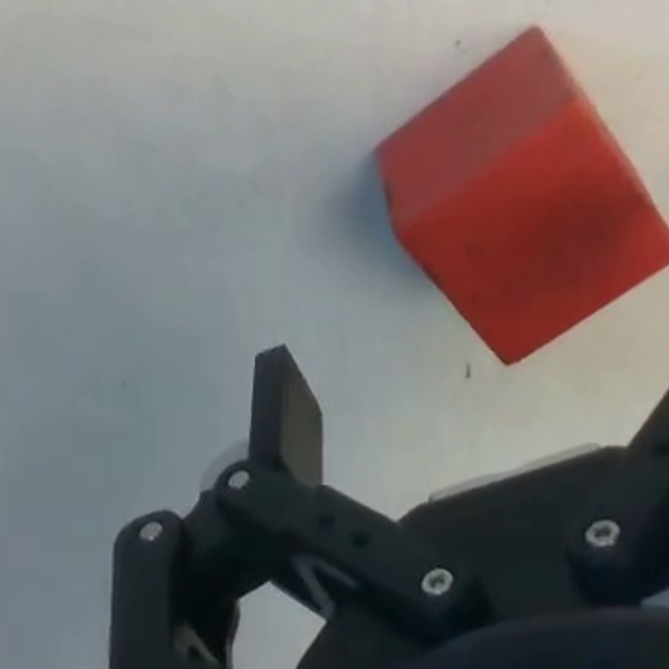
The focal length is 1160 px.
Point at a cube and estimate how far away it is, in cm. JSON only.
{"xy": [528, 196], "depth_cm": 25.5}
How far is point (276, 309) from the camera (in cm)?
33.2
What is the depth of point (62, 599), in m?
0.398
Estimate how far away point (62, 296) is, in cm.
32.6
